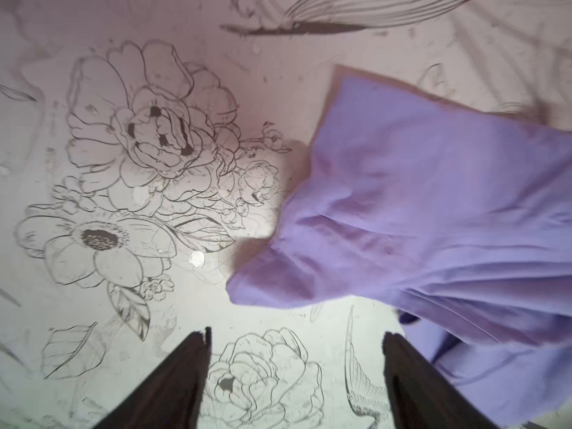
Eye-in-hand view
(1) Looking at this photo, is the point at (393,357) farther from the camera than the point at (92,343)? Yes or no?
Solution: No.
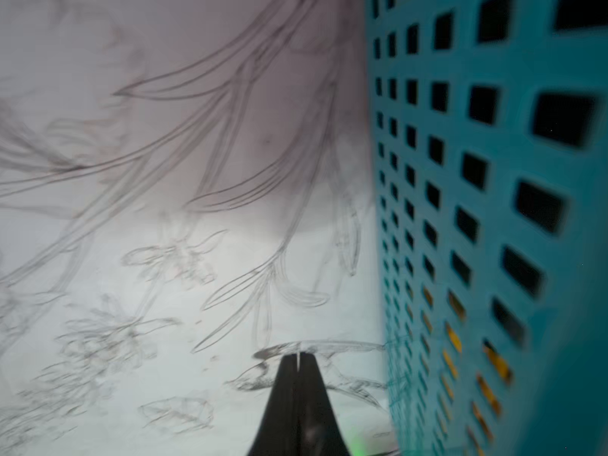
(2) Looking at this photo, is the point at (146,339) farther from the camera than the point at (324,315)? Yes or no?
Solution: No.
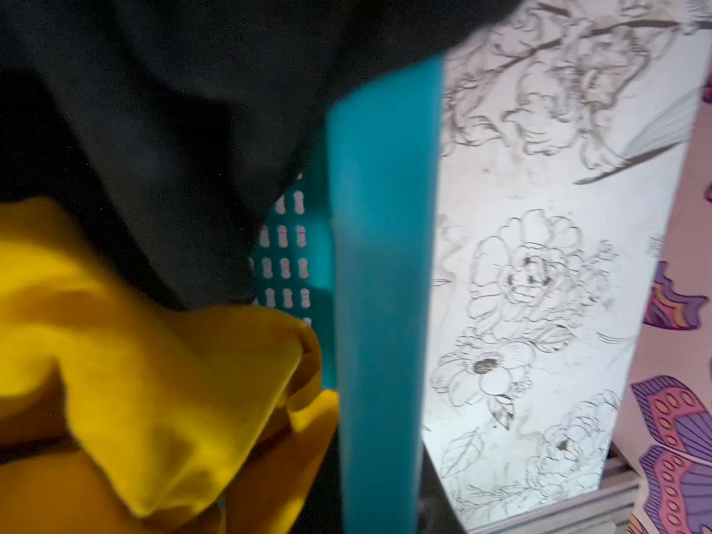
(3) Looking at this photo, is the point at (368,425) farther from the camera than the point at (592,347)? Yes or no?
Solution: No.
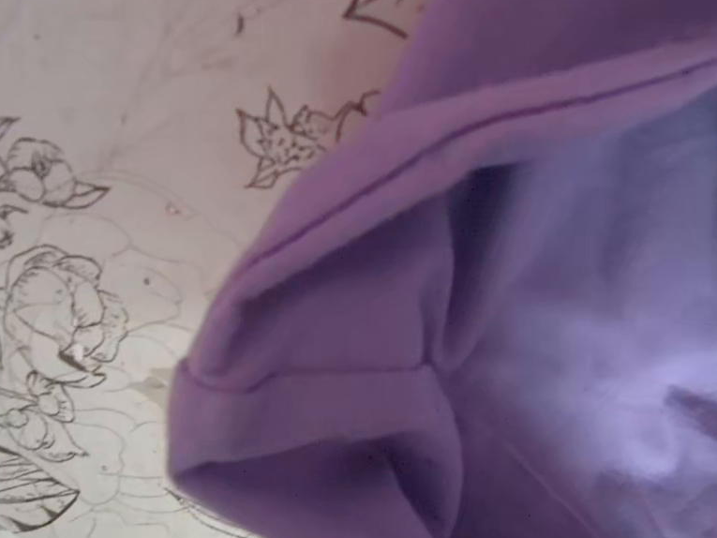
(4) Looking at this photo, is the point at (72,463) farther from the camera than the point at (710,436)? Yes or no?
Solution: Yes.
